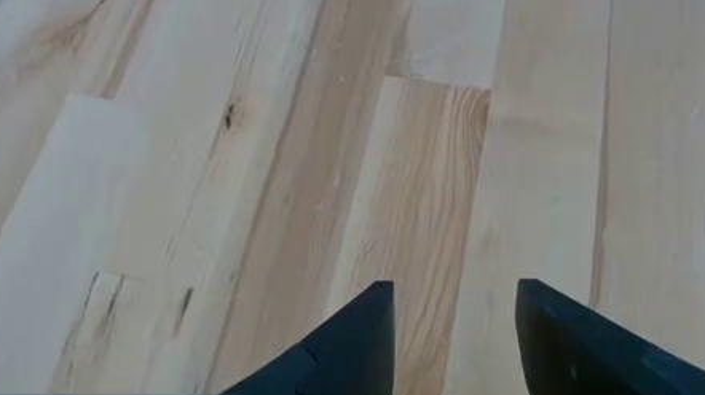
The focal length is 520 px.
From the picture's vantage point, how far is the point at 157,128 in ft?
0.722

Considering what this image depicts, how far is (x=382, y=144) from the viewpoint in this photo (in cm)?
20.1

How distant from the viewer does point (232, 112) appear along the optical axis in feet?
0.713

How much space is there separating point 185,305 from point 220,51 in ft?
0.357

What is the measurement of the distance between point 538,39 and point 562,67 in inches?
0.66

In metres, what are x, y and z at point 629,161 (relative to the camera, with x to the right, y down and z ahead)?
(0.103, -0.013, 0.181)

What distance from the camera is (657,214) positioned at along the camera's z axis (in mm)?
172

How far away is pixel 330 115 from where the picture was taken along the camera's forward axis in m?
0.210

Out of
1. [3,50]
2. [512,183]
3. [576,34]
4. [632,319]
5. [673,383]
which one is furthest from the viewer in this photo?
[3,50]

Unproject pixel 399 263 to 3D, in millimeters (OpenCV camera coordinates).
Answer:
(17, 23, 181)

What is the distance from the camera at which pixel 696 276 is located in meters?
0.162

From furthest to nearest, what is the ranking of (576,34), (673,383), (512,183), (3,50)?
(3,50), (576,34), (512,183), (673,383)

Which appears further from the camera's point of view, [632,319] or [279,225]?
[279,225]

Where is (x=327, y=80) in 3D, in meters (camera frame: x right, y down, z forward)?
(-0.009, -0.048, 0.216)

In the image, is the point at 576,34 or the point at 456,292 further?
the point at 576,34

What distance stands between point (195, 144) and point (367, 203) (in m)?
0.075

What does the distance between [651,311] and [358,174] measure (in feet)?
0.373

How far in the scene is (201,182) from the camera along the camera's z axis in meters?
0.207

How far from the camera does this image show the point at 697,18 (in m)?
0.200

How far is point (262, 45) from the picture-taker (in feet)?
0.750

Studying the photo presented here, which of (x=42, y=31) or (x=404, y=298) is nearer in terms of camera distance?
(x=404, y=298)

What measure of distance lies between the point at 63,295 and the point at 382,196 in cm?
12.1

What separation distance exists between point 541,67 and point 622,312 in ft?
0.331
